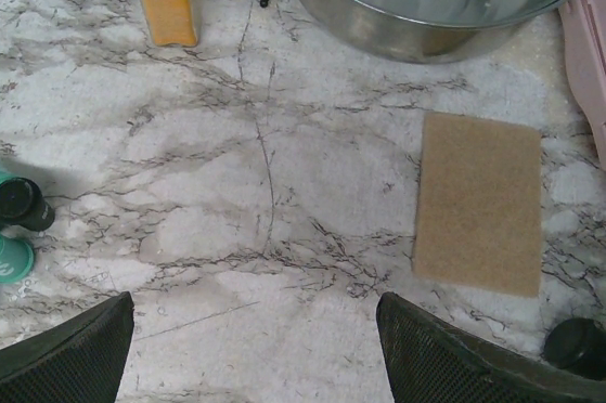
(1) How far left or right of the fingertips is the brown cloth seen at (479, 199)?
Solution: Right by 0.183 m
(2) What side-to-side motion aligns the claw with the black cap seen at (18, 204)?
Solution: Left by 0.168 m
(3) What depth would a depth sensor at the camera report for the brown cloth seen at (479, 199)?
Solution: 0.345 m
